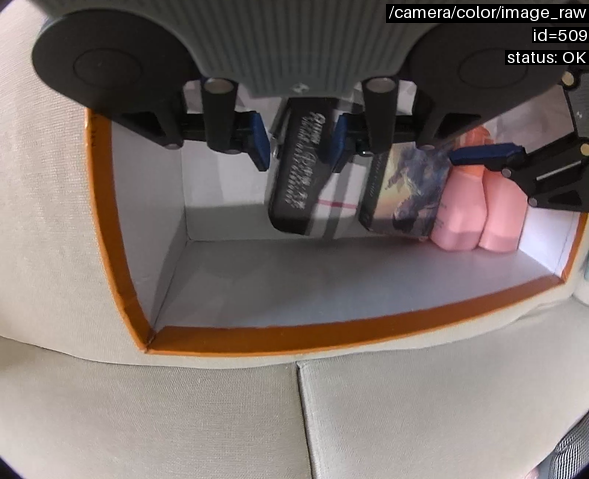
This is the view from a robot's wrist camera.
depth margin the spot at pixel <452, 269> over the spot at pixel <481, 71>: 12.5 cm
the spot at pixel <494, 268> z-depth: 16.8 cm
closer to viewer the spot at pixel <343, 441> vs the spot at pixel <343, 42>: The spot at pixel <343, 42>
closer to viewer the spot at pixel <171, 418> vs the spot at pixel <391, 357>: The spot at pixel <171, 418>
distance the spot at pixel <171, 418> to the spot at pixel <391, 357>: 29.4 cm
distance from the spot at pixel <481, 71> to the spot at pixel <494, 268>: 18.2 cm
